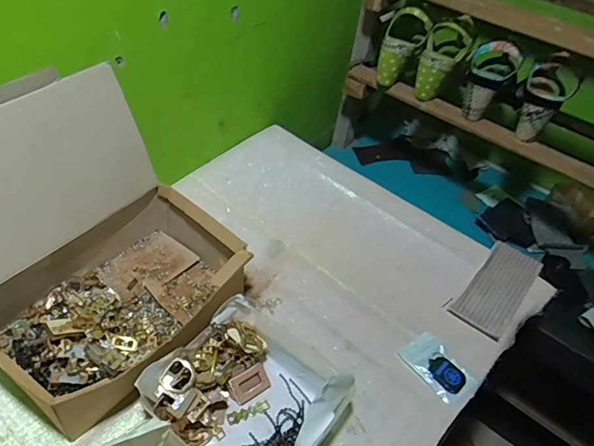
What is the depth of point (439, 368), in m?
0.672
